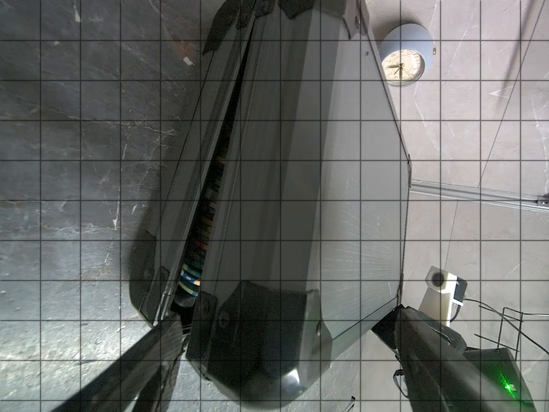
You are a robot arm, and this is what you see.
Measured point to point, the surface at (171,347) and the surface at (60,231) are 3.8 inches apart.
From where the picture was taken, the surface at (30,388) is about 5.3 inches away.
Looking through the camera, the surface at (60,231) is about 5.2 inches away.
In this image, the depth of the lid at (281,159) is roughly 4.0 inches.
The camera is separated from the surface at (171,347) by 3.5 inches.
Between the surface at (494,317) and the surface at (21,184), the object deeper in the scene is the surface at (494,317).
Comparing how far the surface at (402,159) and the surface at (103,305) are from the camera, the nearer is the surface at (103,305).
